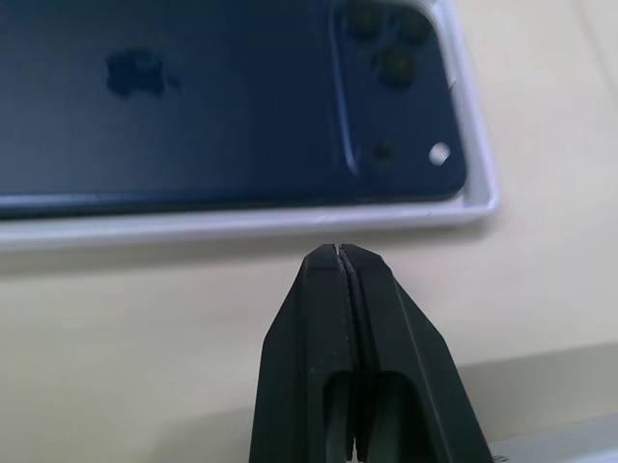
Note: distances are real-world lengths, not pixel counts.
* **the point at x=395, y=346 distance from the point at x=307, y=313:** 1.5 cm.
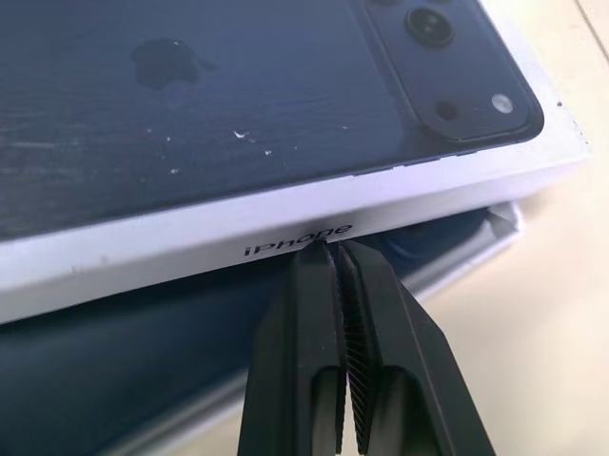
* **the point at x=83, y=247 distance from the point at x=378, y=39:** 9.6 cm.
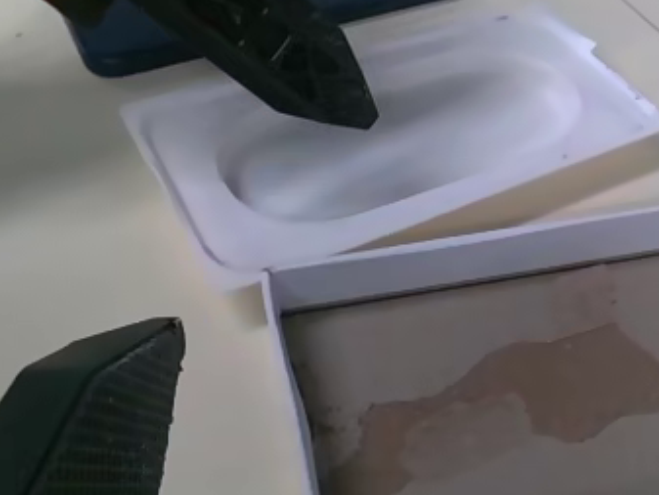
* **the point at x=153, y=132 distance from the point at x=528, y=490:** 16.7 cm.
